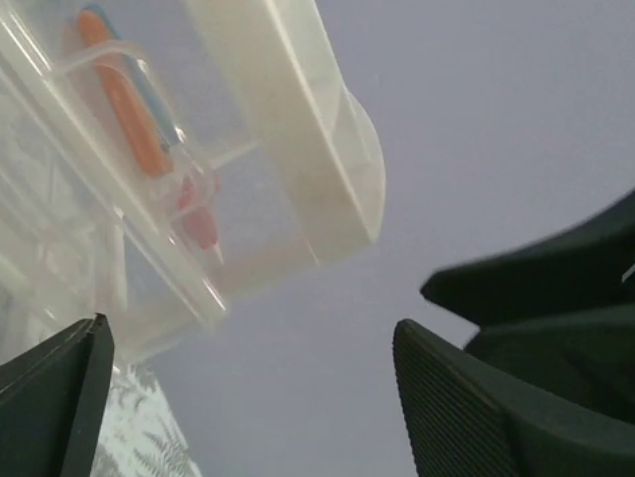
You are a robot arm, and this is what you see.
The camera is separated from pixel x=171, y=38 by 61.9 centimeters.
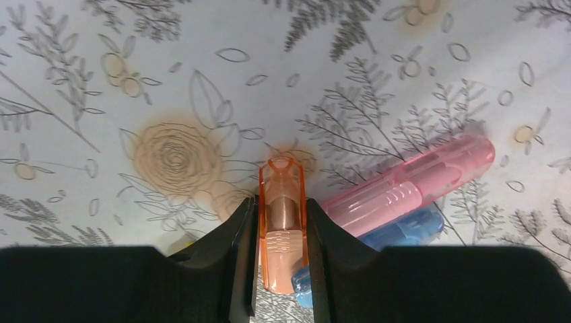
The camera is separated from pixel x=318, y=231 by 9.6 centimeters.
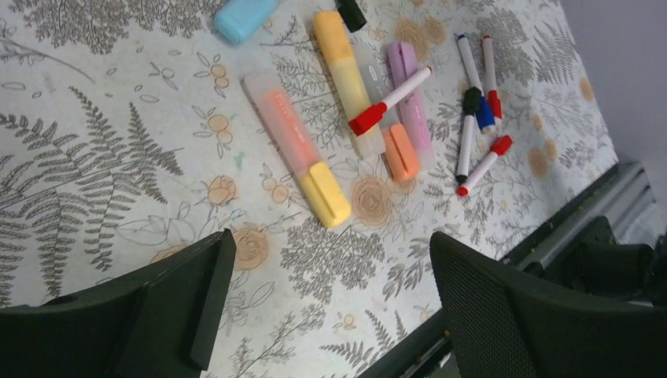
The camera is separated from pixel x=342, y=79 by 25.9 centimeters.
